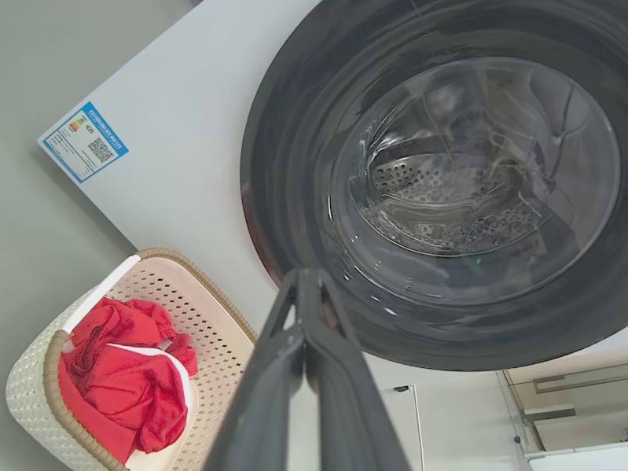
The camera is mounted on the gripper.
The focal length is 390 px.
Could you estimate how far the surface at (31, 134) is from the camera (mm)? Leave out the unit.
531

Could you estimate how far the basket at pixel (33, 393) is from the camera (mm)? Leave out the unit.
349

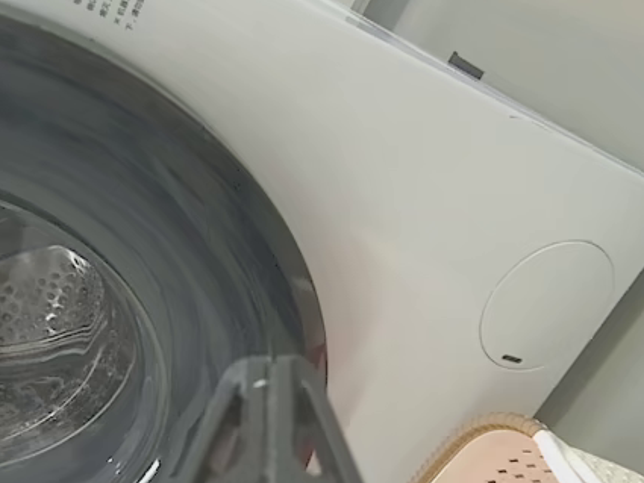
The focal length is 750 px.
Could you estimate how far the surface at (103, 123) is from the camera (mm)? Leave out the unit.
395

Could you estimate how far the surface at (220, 236) is from the camera (mm)? Leave out the unit.
439

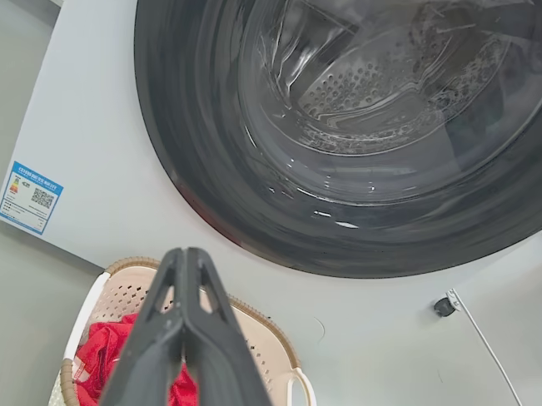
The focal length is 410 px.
Could you estimate how far the basket at pixel (270, 350) is from the camera (mm)? Leave out the unit.
570

Could you estimate how far the surface at (238, 276) is from the camera (mm)? Leave out the unit.
601

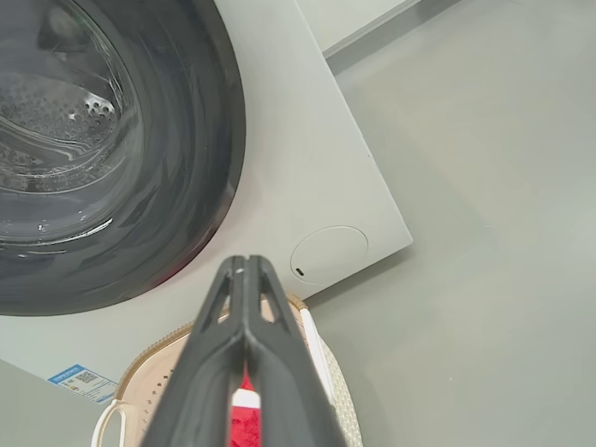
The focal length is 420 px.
Could you estimate how far the surface at (486, 177) is from the camera (mm)? Leave out the unit.
703

Could you estimate how far the surface at (287, 101) is from the camera (mm)? Leave out the unit.
457

